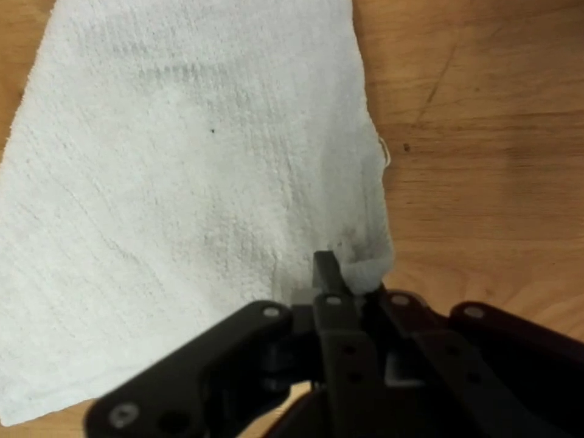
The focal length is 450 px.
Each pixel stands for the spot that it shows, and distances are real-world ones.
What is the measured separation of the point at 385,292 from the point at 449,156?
141 millimetres

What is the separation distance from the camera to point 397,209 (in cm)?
26.5

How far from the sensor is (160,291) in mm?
288

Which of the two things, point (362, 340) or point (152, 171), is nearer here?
point (362, 340)

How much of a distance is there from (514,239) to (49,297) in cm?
30.1

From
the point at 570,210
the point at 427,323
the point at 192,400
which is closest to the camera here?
the point at 192,400

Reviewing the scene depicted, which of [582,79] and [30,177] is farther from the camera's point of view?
[30,177]

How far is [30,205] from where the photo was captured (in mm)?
274

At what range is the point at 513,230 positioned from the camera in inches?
10.36

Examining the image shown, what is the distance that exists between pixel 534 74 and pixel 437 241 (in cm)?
10.0

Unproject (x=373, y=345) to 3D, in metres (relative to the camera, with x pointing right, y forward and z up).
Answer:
(0.018, 0.102, -0.028)

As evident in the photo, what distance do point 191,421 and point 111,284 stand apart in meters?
0.232

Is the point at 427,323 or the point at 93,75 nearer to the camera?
the point at 427,323

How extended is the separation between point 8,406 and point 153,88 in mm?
287

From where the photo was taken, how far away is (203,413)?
91 mm

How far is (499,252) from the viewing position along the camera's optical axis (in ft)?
0.878

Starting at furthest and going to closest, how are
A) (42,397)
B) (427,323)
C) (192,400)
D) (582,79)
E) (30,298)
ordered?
(42,397) > (30,298) > (582,79) > (427,323) > (192,400)

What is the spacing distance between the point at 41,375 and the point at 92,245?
0.127 meters

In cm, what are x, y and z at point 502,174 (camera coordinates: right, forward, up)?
(11.5, 25.4, 2.4)

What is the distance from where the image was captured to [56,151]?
0.261 metres

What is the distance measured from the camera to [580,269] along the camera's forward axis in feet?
0.876

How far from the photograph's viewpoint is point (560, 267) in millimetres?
268

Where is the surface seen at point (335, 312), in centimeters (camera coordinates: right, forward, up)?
(1.2, 12.4, -2.6)
